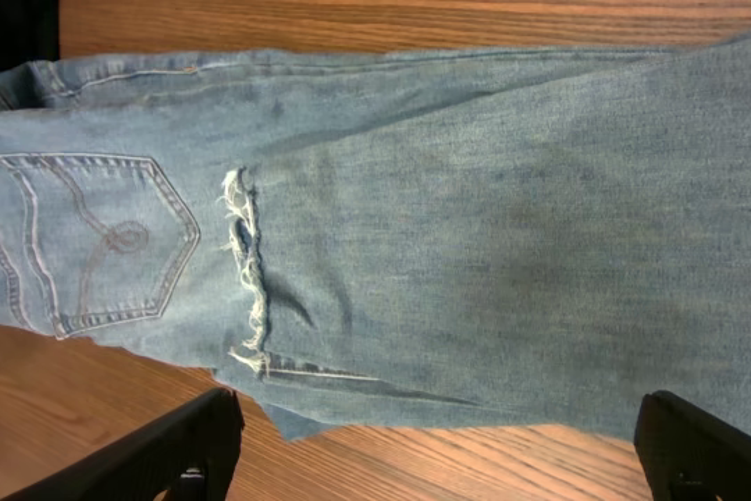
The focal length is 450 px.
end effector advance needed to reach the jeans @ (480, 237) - 16.5 cm
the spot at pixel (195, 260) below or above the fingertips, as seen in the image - Above
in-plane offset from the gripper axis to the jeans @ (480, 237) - Right by 2.3 cm; down by 3.0 cm
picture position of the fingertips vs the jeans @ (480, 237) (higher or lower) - Lower
